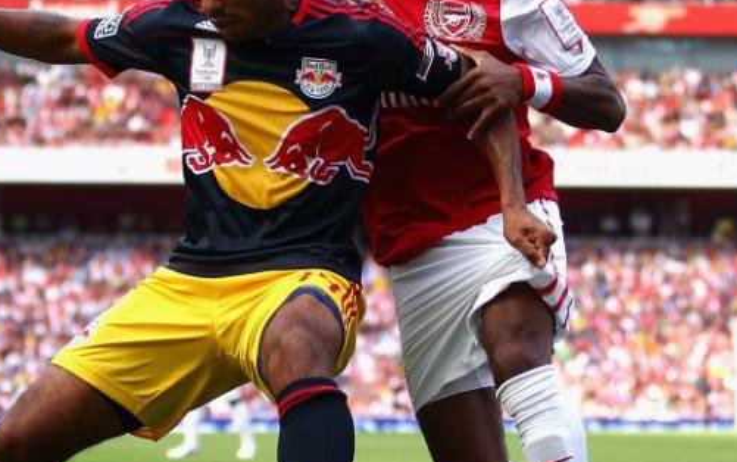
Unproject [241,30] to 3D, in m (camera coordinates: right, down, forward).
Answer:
(-0.41, -0.65, 5.87)

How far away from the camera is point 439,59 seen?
20.2 ft

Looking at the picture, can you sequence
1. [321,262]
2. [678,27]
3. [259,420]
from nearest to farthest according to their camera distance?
[321,262]
[259,420]
[678,27]

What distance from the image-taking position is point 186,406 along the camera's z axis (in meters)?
6.08

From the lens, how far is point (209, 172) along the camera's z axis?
19.9 feet

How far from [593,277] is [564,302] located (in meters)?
33.0

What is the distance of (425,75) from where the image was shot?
6.12 m

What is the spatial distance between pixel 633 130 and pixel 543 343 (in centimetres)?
3527

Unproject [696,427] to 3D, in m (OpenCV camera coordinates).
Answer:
(6.61, 3.96, 36.92)

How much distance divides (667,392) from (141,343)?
3189 cm

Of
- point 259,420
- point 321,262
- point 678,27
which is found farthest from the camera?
point 678,27

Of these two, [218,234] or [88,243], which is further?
[88,243]

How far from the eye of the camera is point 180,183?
37998 mm

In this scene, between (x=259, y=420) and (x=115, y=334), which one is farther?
(x=259, y=420)

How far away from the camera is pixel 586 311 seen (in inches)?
1507

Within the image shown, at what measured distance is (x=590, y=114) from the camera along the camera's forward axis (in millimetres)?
6553

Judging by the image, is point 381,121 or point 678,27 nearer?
point 381,121

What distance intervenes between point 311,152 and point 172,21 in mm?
655

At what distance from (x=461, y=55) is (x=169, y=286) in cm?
130

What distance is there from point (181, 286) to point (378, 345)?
30.9m

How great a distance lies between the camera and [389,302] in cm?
3717

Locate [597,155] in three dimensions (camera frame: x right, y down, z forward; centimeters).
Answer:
(500, -165, 3987)

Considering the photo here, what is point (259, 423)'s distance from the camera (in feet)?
118
